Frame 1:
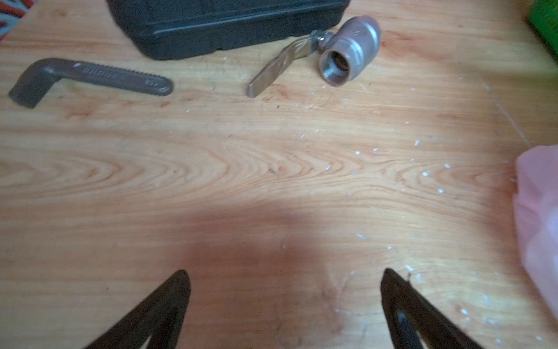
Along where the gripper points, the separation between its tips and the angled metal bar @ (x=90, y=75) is 13.5 centimeters.
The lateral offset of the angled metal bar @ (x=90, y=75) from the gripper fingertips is 17.7 centimeters to the left.
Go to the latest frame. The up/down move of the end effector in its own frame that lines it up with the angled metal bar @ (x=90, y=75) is 7.9 centimeters up.
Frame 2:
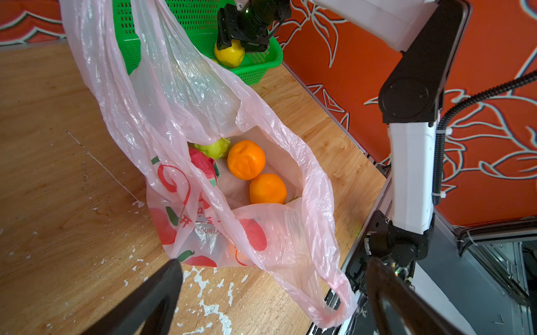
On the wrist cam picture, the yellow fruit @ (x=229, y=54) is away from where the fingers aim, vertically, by 10.2 centimeters up.
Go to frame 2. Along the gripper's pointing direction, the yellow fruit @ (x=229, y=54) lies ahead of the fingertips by 41.7 centimeters.
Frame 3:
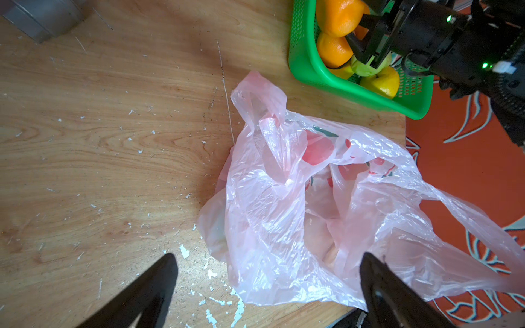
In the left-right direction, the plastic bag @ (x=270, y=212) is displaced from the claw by 0.6 centimeters to the right.
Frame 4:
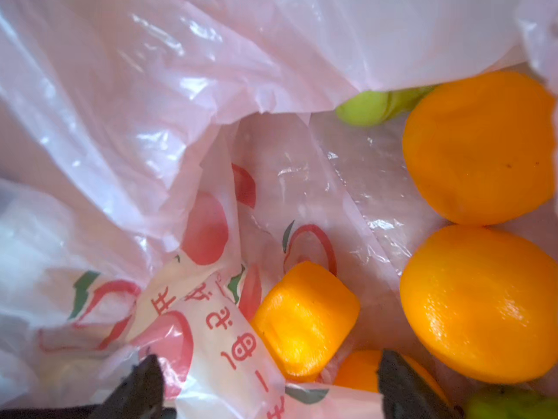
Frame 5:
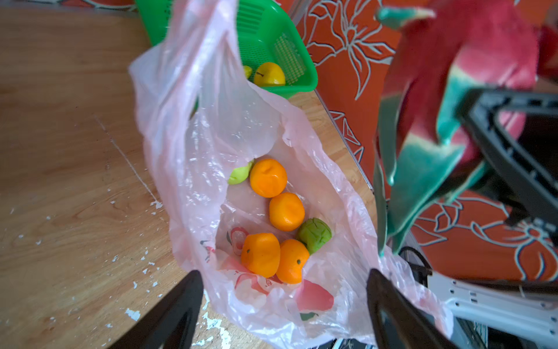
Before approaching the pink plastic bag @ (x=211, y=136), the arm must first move 7.4 centimeters to the left and 2.4 centimeters up.
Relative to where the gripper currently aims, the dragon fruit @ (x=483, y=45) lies 10.5 centimeters to the right and 9.6 centimeters up.
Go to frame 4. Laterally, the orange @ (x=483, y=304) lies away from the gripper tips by 9.9 centimeters to the right.
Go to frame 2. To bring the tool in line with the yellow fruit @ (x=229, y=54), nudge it left.
